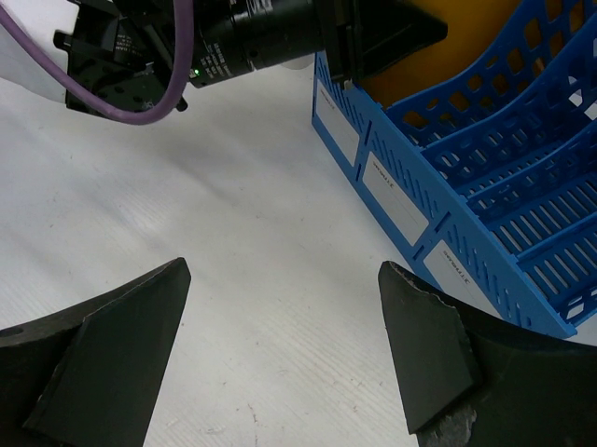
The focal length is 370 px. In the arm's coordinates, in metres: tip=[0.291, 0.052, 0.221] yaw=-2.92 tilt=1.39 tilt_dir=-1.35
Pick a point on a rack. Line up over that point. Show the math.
Rack: pixel (466, 185)
Going straight down, the gripper lands at: (284, 356)
Gap right in the image: about 0.196 m
Gap up in the image: about 0.180 m
Image right, in the arm's axes = (cos(yaw), sin(yaw)) = (cos(-2.92), sin(-2.92)) = (-0.976, -0.220)
Image up, in the arm's axes = (-sin(yaw), cos(yaw)) = (0.220, -0.976)
Move = gap right * image right + gap up * image up = 0.196 * (-0.976, -0.220) + 0.180 * (0.220, -0.976) = (-0.152, -0.219) m
Target = tip + move = (0.291, 0.052) + (-0.152, -0.219) = (0.139, -0.167) m
Length of the move = sqrt((-0.152)^2 + (-0.219)^2) = 0.267 m
Lined up already (within 0.02 m)? 0.267 >= 0.02, so no
